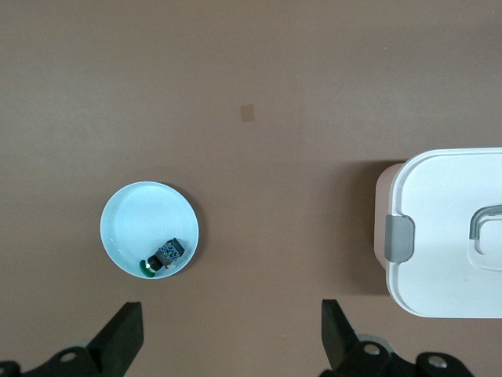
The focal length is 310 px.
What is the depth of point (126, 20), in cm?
53.4
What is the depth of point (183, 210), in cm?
56.8
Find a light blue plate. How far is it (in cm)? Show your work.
Position in the image: (147, 214)
Opposite edges: (100, 230), (198, 230)
Apparent span = 198 − 100 = 98 px
Real span ≈ 18.5 cm
Distance = focal length × real span ÷ apparent span = 310 × 18.5 ÷ 98 = 58.5 cm
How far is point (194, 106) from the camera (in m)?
0.548
